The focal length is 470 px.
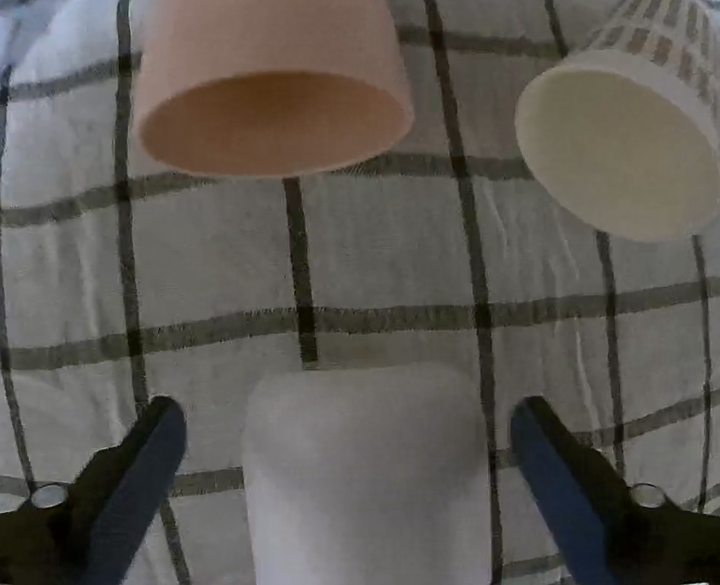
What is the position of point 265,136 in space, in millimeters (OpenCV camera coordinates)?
(-30, -50, 141)

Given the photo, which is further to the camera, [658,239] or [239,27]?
[658,239]

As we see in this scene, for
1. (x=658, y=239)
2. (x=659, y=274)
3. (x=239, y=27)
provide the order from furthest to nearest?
(x=659, y=274), (x=658, y=239), (x=239, y=27)

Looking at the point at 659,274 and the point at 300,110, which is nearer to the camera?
the point at 300,110

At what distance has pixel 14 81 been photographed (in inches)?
5.47

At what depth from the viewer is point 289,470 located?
97 millimetres

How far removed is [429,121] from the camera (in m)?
0.16

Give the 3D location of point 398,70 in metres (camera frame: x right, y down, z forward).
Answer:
(0.010, -0.054, 0.105)

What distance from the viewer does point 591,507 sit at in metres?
0.07

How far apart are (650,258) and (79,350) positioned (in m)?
0.22

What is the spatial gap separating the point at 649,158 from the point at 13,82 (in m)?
0.24

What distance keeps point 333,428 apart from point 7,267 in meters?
0.14

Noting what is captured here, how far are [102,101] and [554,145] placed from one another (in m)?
0.16

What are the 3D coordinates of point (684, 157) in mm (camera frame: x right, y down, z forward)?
(94, -38, 107)

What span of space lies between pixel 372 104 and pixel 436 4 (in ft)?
0.24

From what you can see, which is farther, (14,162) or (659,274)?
(659,274)

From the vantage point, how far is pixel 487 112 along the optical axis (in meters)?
0.16

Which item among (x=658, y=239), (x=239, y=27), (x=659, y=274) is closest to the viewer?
(x=239, y=27)

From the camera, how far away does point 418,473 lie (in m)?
0.09

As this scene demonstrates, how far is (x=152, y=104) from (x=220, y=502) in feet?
0.42

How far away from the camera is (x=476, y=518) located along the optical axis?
0.10 m

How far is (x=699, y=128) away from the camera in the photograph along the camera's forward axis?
3.66 inches

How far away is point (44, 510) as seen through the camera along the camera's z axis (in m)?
0.06
